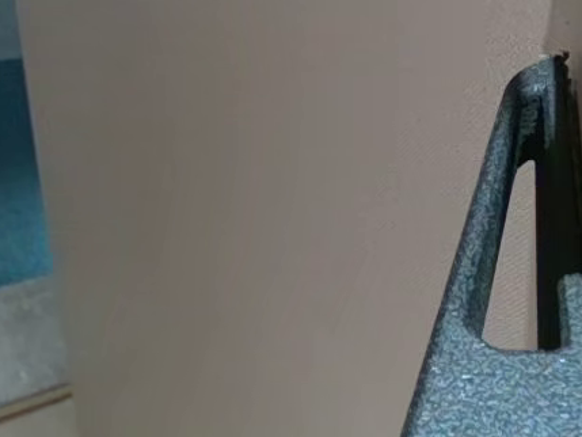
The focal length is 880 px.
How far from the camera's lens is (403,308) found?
35.6 cm

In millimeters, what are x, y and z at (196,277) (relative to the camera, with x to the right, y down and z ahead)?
(-57, 36, 591)

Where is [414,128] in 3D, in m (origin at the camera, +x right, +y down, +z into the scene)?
(0.044, -0.032, 0.310)

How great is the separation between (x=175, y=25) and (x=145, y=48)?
0.199 ft

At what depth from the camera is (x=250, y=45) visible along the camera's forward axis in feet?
1.37

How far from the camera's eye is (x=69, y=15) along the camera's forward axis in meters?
0.70

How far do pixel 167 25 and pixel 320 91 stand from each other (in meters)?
0.17

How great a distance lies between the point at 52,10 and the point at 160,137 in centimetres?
22.9

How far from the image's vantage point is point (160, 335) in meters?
0.71

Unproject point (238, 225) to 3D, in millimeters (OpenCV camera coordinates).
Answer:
(-26, 3, 496)

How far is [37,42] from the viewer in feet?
2.73

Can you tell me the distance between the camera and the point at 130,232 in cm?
70.4

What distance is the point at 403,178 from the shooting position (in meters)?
0.33

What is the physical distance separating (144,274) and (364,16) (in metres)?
0.42

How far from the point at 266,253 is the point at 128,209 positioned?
250mm

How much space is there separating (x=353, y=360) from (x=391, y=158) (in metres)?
0.12

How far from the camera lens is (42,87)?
2.803ft

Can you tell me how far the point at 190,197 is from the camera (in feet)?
1.82
